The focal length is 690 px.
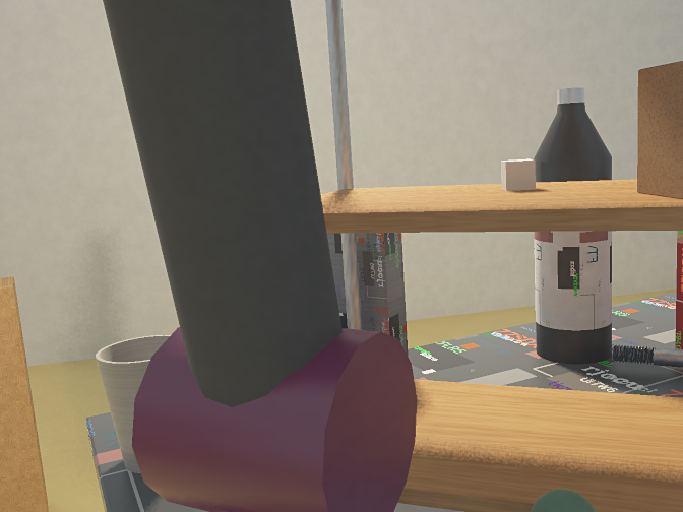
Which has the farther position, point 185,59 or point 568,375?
point 568,375

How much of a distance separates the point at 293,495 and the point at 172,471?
2.87 inches

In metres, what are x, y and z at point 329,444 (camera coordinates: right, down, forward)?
(-0.005, 0.084, 0.308)

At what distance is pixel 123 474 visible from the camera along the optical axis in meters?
0.597

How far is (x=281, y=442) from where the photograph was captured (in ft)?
1.034

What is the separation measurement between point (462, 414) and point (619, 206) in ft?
0.919

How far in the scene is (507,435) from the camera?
1.906 ft

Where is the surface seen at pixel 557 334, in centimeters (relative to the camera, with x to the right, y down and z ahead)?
(24.9, 9.1, 78.6)

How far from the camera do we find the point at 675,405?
2.011 ft

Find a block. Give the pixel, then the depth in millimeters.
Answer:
(518,175), 574 millimeters

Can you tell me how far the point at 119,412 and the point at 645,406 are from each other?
0.463 metres

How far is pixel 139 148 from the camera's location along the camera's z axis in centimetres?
31.7

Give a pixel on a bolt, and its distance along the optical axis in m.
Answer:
(662, 357), 0.730 m

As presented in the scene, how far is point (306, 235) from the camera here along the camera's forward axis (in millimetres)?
319

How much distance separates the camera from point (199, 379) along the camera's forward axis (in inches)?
13.39

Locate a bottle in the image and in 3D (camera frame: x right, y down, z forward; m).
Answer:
(573, 255), at (0.260, -0.001, 0.760)

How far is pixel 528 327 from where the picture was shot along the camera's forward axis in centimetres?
93.8

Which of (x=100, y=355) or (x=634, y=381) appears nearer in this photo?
(x=100, y=355)

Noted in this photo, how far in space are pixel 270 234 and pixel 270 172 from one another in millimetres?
27

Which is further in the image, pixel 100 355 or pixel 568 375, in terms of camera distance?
pixel 568 375
